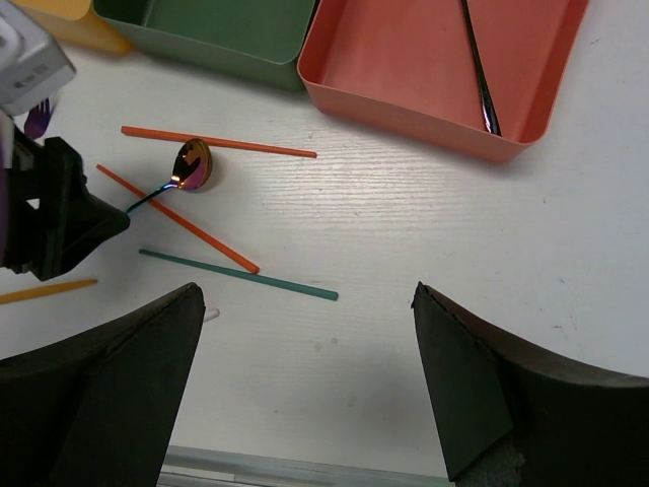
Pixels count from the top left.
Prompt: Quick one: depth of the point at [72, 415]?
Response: 7.2 centimeters

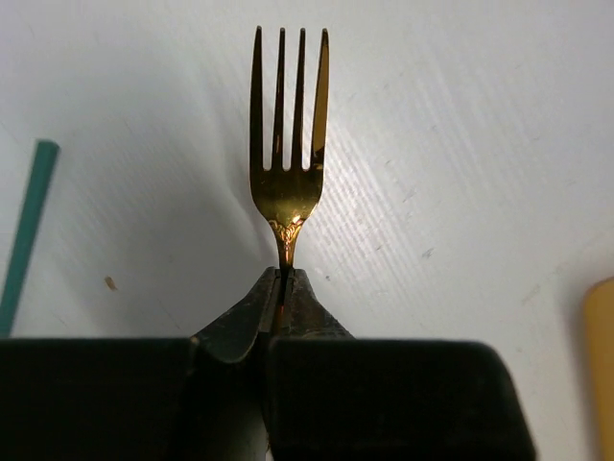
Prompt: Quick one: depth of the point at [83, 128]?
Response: 16.2 centimeters

